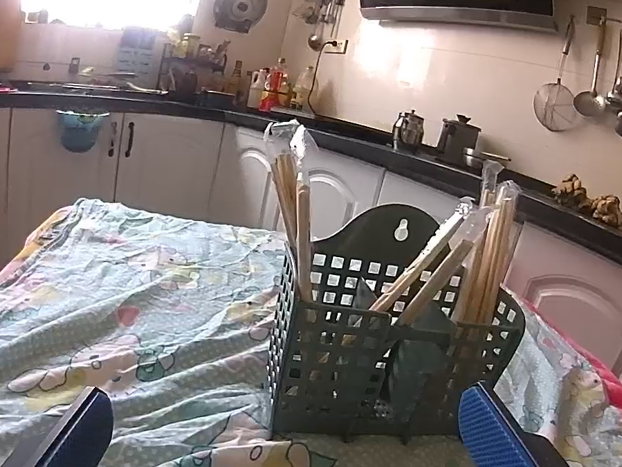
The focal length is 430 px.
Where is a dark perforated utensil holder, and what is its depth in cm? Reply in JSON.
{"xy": [347, 373], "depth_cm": 27.7}
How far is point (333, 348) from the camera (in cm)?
26.7
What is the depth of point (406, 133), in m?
1.318
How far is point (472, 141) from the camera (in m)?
1.272
